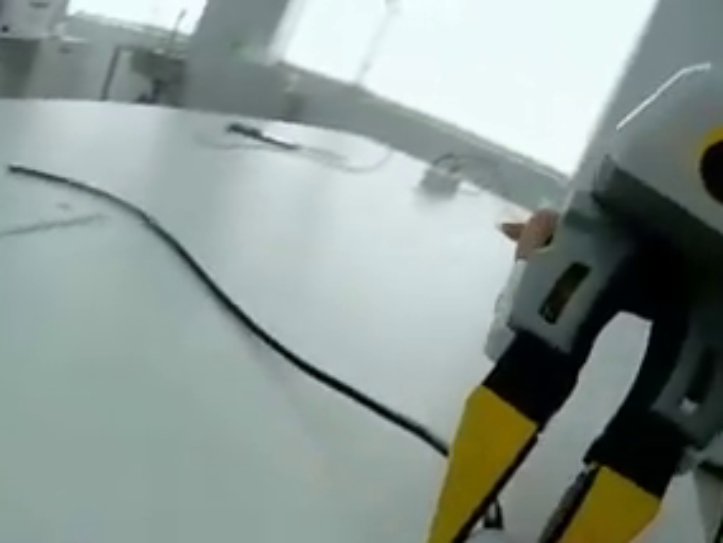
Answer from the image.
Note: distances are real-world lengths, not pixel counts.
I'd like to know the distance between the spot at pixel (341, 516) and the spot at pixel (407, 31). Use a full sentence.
Taking depth into account, the spot at pixel (341, 516) and the spot at pixel (407, 31) are 2.64m apart.
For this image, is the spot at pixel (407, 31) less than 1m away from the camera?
Nope.
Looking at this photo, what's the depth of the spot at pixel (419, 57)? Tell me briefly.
The spot at pixel (419, 57) is at a depth of 2.50m.
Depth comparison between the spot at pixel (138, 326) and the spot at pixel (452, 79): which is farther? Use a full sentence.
Ranking the spot at pixel (138, 326) and the spot at pixel (452, 79) by depth, the farther comes out as the spot at pixel (452, 79).
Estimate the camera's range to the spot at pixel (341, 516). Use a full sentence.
Along the camera's viewing axis, the spot at pixel (341, 516) is 0.23m out.
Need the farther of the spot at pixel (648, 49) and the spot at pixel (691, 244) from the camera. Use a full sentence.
Between the spot at pixel (648, 49) and the spot at pixel (691, 244), the object deeper in the scene is the spot at pixel (648, 49).
